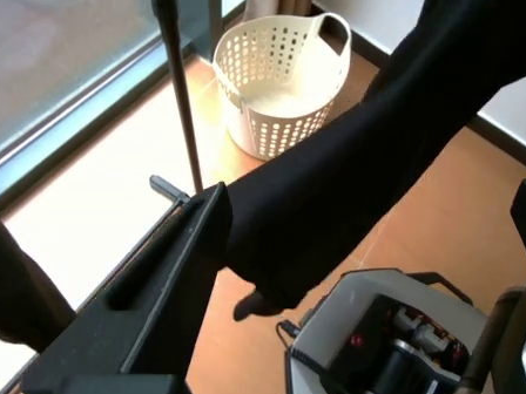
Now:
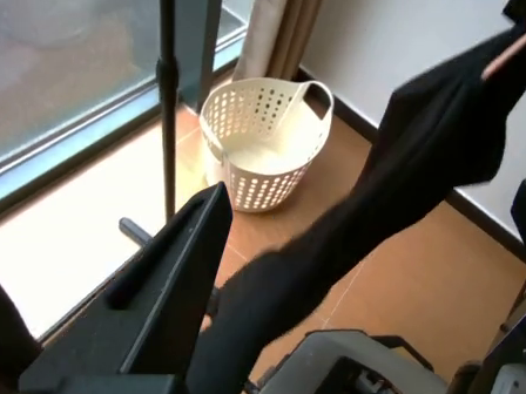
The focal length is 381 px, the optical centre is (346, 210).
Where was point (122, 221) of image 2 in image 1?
[152, 178]
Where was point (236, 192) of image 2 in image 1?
[259, 140]
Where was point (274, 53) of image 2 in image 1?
out of view
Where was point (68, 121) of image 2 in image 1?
[87, 83]
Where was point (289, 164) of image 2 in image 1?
[310, 106]
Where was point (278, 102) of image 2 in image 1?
[293, 41]
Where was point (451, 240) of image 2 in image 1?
[485, 175]
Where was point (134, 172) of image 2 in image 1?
[158, 130]
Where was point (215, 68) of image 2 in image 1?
[224, 13]
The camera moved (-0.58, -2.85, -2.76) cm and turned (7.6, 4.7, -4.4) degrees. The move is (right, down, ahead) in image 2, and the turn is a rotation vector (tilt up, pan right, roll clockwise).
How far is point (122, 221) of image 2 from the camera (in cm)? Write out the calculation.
Match in image 1: (152, 178)
Lens distortion: small
Without the rotation = (152, 178) rotated by (-7.6, -4.7, 4.4) degrees = (113, 212)
Shift in x = 113 − 122 = -9 px, too small to triangulate
Depth ≈ 117.4 cm
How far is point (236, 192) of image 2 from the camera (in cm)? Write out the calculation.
Match in image 1: (259, 140)
Lens distortion: small
Without the rotation = (259, 140) rotated by (-7.6, -4.7, 4.4) degrees = (231, 183)
Shift in y = 183 − 192 = -9 px, too small to triangulate
Depth ≈ 120.5 cm
